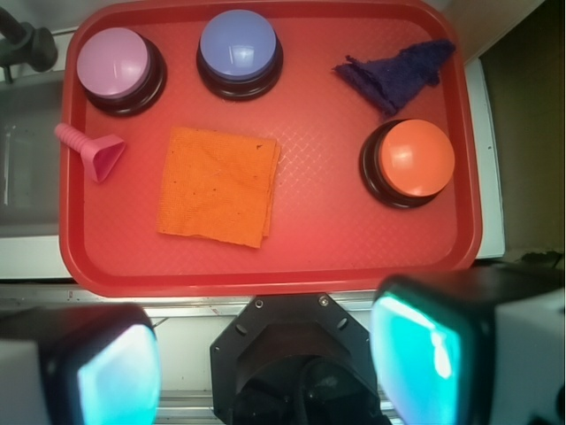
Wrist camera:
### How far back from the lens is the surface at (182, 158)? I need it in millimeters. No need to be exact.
268 mm

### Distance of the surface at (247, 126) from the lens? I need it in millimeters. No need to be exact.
285 mm

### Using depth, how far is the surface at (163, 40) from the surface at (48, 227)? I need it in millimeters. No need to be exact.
225 mm

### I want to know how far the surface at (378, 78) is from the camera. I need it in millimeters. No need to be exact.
274 mm

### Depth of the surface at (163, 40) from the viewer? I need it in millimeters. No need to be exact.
293 mm

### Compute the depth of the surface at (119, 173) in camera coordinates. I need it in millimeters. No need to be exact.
281 mm

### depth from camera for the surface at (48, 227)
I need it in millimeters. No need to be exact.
282 mm

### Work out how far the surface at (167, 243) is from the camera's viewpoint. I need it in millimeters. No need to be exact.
277 mm

